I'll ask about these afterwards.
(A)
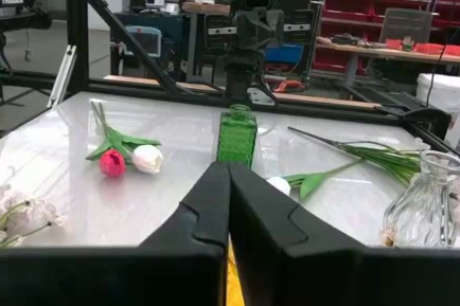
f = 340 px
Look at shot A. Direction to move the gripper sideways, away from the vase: left.
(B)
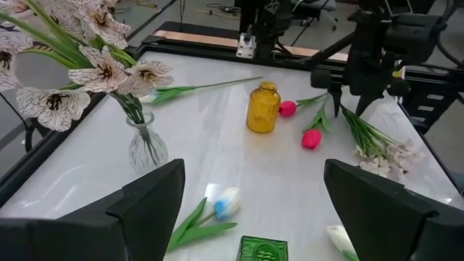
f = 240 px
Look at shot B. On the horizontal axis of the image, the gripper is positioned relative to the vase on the right.
